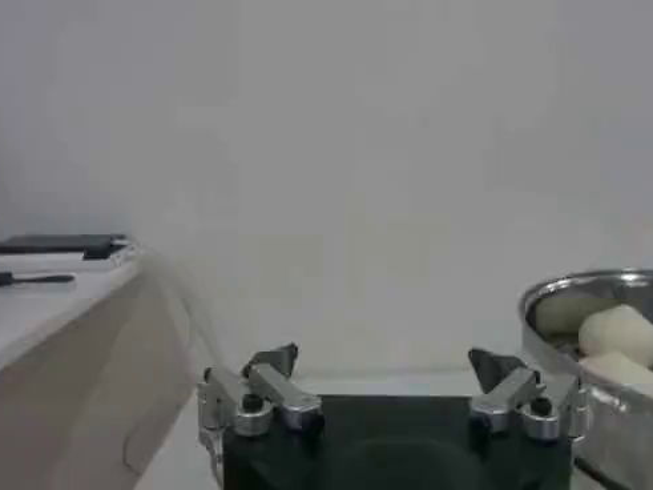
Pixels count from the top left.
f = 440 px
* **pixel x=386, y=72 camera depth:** 24 inches
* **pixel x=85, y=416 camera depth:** 30 inches
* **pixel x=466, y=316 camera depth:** 27 inches
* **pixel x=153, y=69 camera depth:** 25 inches
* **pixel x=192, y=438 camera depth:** 23 inches
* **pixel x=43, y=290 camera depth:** 21 inches
